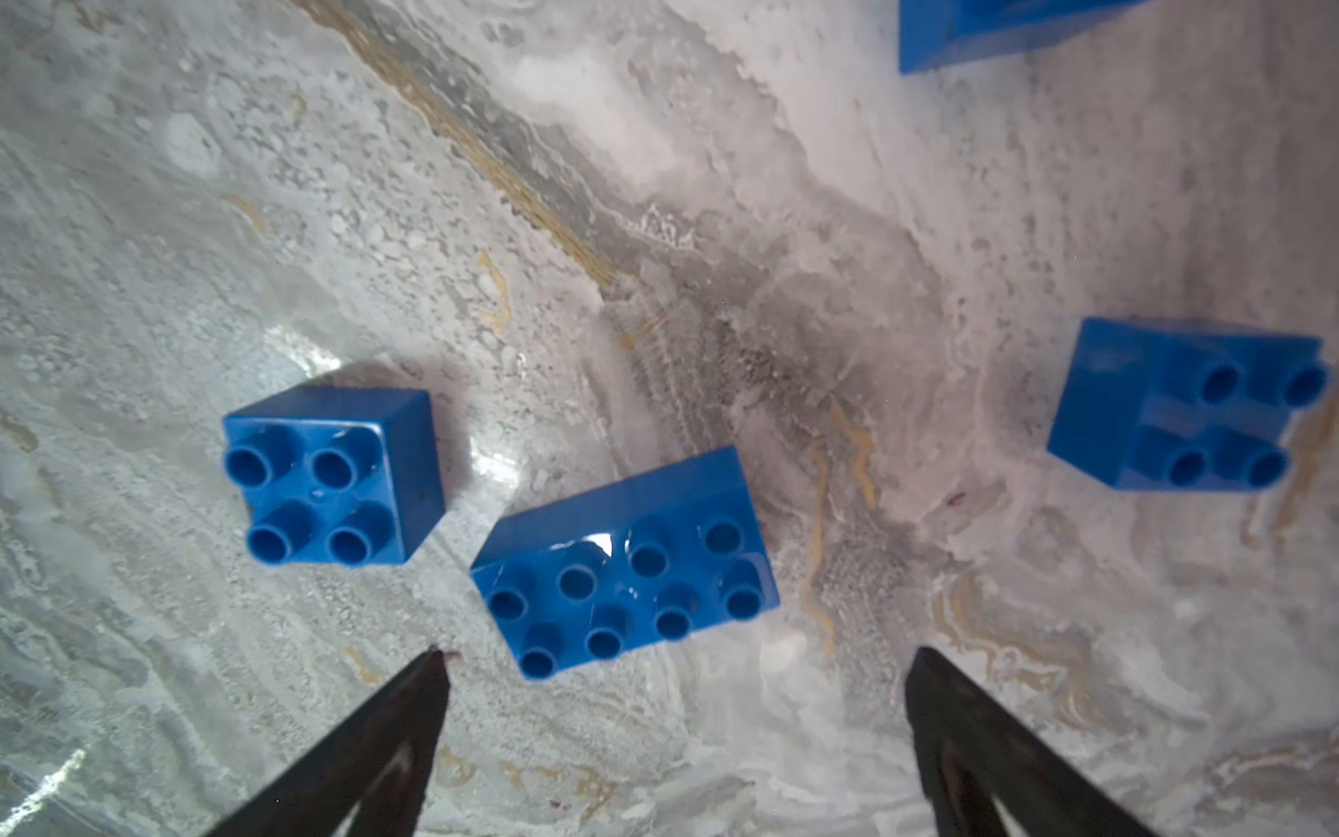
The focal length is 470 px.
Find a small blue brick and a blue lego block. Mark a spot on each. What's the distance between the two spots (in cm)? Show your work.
Small blue brick: pixel (611, 570), depth ≈ 10.4 cm
Blue lego block: pixel (332, 455), depth ≈ 9.3 cm
Gap in the image plane ≈ 6.0 cm
Depth gap = 10.4 - 9.3 = 1.1 cm
Straight-line distance = sqrt(gap in the image plane^2 + depth gap^2) = sqrt(6.0^2 + 1.1^2) = 6.1 cm
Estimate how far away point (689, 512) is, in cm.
9.9
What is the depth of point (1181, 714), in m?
0.15
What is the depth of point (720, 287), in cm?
10.4
